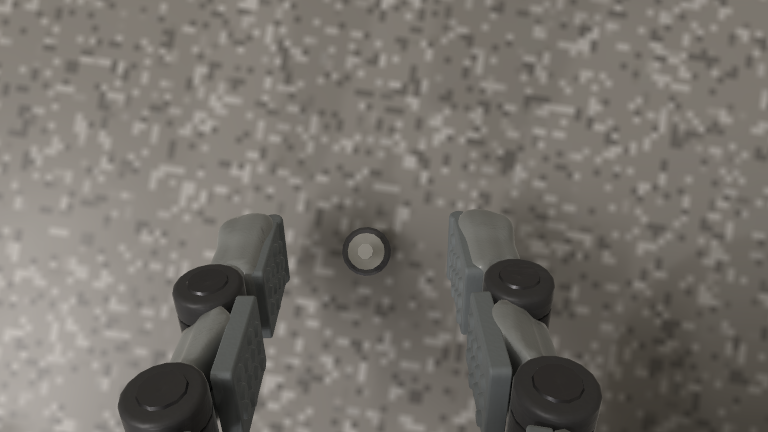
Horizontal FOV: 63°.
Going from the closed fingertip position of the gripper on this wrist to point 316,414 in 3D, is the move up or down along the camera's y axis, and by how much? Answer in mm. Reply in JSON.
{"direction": "down", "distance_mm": 37}

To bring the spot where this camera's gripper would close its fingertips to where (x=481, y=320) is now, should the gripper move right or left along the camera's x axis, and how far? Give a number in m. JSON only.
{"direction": "right", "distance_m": 0.020}

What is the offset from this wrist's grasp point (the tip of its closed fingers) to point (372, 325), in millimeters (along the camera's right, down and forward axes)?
(1, 15, 30)

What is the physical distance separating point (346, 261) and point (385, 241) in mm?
11

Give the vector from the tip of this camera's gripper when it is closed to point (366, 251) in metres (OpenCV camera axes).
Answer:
(0.000, -0.005, 0.015)

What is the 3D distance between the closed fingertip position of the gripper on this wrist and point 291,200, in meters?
0.041

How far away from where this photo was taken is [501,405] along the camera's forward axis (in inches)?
3.94

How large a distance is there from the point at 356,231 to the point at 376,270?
1.1 centimetres

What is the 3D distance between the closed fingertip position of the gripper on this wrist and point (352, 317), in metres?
0.033

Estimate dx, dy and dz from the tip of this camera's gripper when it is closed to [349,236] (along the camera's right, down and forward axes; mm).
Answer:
(-5, -8, 23)

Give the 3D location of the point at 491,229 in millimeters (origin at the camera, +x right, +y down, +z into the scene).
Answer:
(22, 3, 127)

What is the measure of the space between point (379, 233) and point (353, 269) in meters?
0.011

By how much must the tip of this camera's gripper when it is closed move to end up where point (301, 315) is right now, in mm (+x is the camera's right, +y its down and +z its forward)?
(-17, 12, 30)

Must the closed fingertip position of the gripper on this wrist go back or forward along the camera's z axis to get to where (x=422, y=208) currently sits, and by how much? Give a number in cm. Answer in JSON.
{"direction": "forward", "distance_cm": 3.1}

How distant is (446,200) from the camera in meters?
0.161

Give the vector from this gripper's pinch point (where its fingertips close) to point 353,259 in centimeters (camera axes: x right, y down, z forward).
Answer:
(-0.4, -0.3, 2.1)

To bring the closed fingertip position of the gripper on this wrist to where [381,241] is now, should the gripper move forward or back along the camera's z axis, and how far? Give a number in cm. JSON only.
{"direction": "forward", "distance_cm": 2.3}

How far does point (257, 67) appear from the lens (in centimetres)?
16.3

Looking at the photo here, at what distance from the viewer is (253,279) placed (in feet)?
0.390

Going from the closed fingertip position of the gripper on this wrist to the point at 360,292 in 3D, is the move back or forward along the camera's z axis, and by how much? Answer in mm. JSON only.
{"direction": "forward", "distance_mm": 30}
